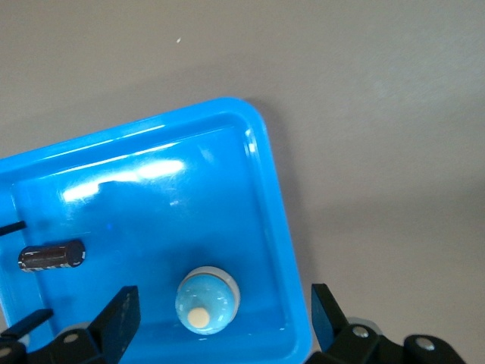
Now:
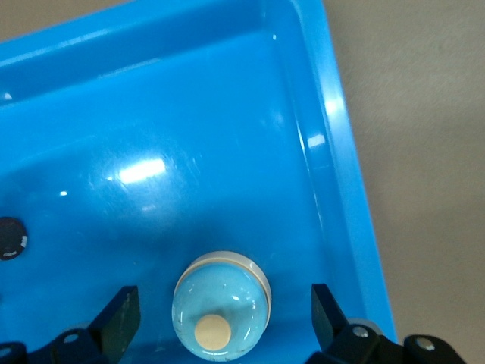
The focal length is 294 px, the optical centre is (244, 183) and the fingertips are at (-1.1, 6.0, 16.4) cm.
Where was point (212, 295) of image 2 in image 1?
[199, 295]
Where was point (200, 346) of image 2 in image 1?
[191, 325]
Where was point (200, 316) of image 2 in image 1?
[191, 308]
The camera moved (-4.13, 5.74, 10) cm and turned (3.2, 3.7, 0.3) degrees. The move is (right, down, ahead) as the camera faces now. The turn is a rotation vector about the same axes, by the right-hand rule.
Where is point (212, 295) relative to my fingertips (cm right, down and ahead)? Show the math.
Same point in image 1: (199, 295)
Lens distortion: small
With the camera's turn undone = (199, 295) rotated by (-3.2, -3.7, -0.3) degrees = (179, 316)
Parallax in x = 179 − 212 = -33 px
Pixels from centre = 179 − 244 = -65 px
Depth = (focal length × move right − pixels from centre × move ahead) / parallax = (294 × (-4.13) − (-65) × 10) / (-33) = (-1214.22 − (-650)) / (-33) = -564.22 / (-33) = 17.1 cm
Right of the camera = (x − centre x) × depth / focal length = (212 − 244) × 17.1 / 294 = -1.9 cm
Down from the camera = (y − centre y) × depth / focal length = (295 − 183) × 17.1 / 294 = 6.5 cm
From the fingertips = (right, down, depth) − fingertips = (-1.9, 6.5, 17.1) − (-1.1, 6.0, 16.4) = (-0.8, 0.5, 0.7) cm
Between the fingers? maybe
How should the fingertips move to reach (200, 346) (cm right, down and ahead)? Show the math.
Same point in image 1: (191, 325)
Lens distortion: small
With the camera's turn undone = (191, 325) rotated by (-3.2, -3.7, -0.3) degrees = (170, 348)
Parallax in x = 170 − 200 = -30 px
Pixels from centre = 170 − 244 = -74 px
Depth = (focal length × move right − pixels from centre × move ahead) / parallax = (294 × (-4.13) − (-74) × 10) / (-30) = (-1214.22 − (-740)) / (-30) = -474.22 / (-30) = 15.8 cm
Right of the camera = (x − centre x) × depth / focal length = (200 − 244) × 15.8 / 294 = -2.4 cm
Down from the camera = (y − centre y) × depth / focal length = (346 − 183) × 15.8 / 294 = 8.8 cm
From the fingertips = (right, down, depth) − fingertips = (-2.4, 8.8, 15.8) − (-1.1, 6.0, 16.4) = (-1.3, 2.8, -0.6) cm
Between the fingers? no
